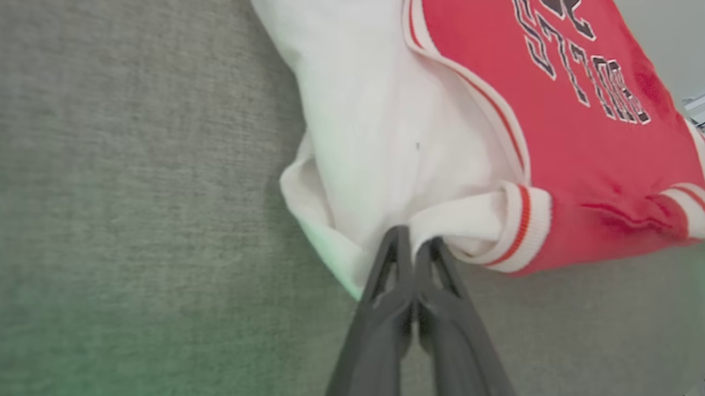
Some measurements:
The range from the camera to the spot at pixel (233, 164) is 12 cm.
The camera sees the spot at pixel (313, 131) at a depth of 11 cm.
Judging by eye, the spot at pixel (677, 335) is 24 cm from the camera.
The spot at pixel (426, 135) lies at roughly 13 cm from the camera.
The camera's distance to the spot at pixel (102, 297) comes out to 10 cm.
